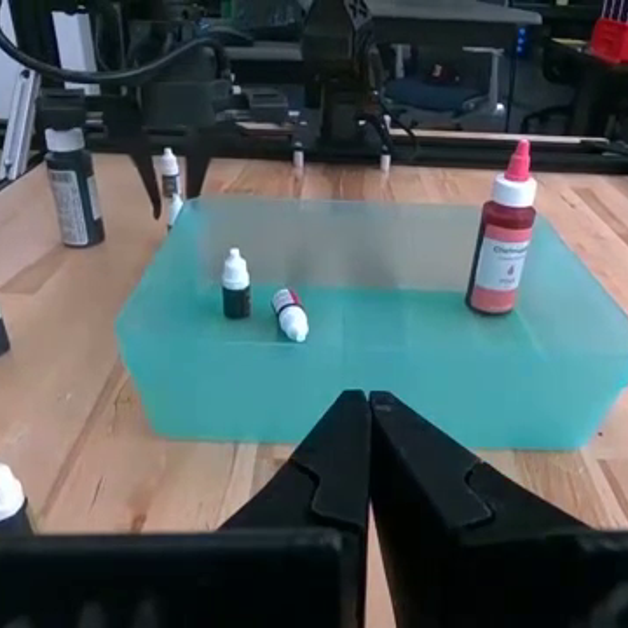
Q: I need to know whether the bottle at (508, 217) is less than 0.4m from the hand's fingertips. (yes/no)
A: yes
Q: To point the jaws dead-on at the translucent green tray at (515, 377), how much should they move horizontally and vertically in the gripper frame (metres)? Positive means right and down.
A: +0.082, +0.064
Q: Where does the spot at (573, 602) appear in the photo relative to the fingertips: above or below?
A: below
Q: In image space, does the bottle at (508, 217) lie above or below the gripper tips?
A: above
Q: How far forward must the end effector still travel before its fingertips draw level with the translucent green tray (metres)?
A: 0.140
